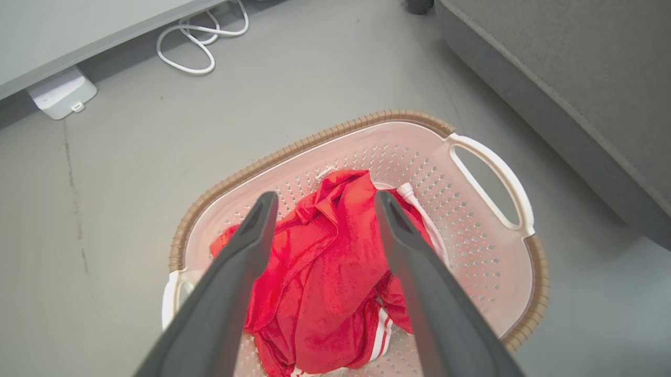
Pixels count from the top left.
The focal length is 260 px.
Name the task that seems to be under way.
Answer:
handling laundry
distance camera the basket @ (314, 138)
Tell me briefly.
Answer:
25.4 cm.
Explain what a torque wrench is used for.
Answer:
It tightens a nut or bolt to a specific torque.
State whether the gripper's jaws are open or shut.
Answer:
open
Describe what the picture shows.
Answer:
A two-fingered gripper is held above a pink basket with white handles containing red clothing, on a grey floor beside a grey piece of furniture.
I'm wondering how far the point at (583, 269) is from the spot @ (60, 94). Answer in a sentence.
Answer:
I get 89.8 cm.
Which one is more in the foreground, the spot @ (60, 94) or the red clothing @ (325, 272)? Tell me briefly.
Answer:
the red clothing
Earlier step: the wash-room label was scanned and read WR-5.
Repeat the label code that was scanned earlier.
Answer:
WR-5
